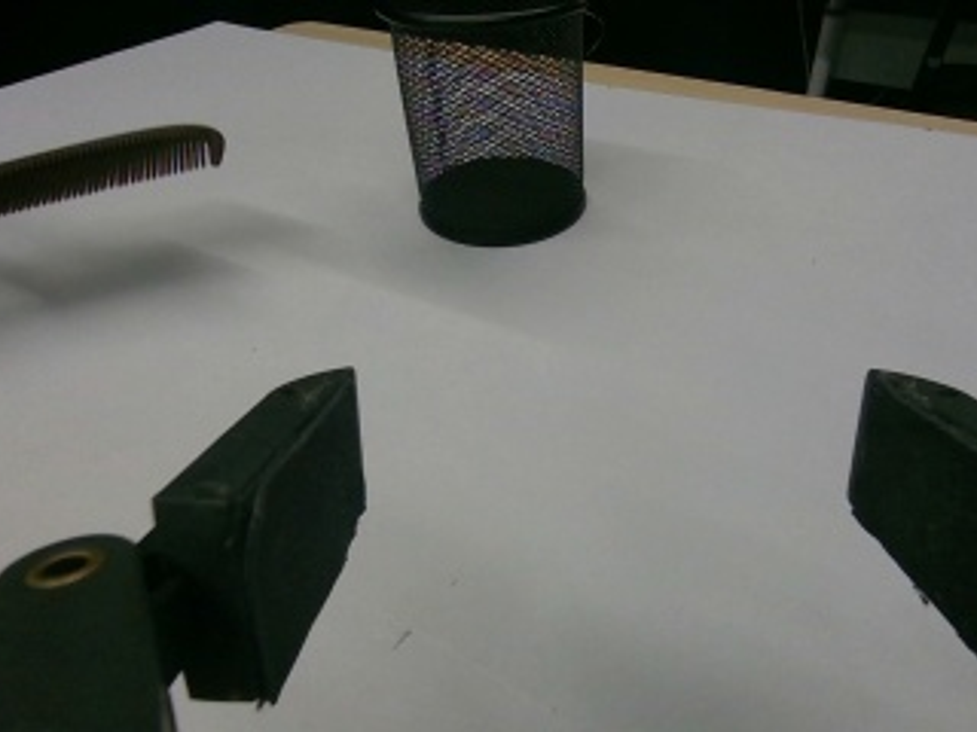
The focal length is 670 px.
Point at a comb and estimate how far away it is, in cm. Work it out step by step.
Position in the image: (71, 175)
Endpoints: (56, 150), (67, 198)
Apparent size = √((67 − 56)² + (198 − 150)²) = 49 px
Actual size ≈ 1.8 cm
Depth = focal length × actual size / apparent size = 670 × 1.8 / 49 = 24.6 cm
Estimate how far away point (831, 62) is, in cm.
154.0
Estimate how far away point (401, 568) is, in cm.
18.3
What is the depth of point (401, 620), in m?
0.17
